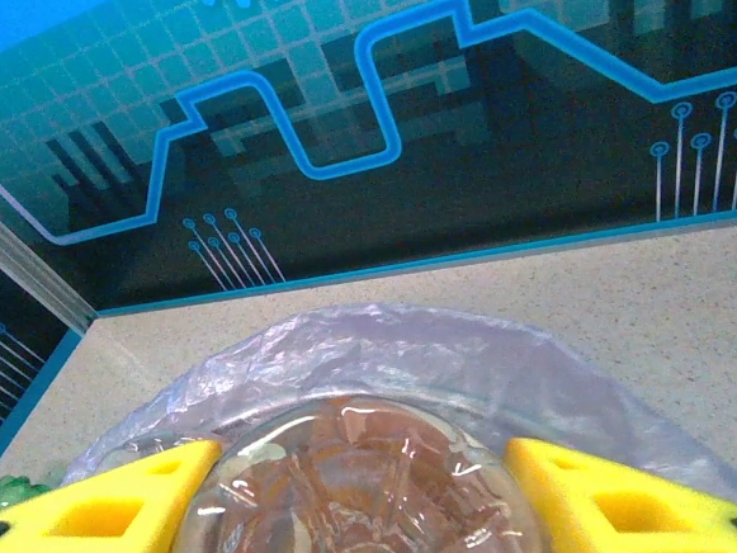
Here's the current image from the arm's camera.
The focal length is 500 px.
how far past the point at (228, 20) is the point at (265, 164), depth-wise 113 mm
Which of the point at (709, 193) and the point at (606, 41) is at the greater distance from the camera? the point at (709, 193)
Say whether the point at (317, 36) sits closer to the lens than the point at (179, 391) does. no
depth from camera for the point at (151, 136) 615 mm
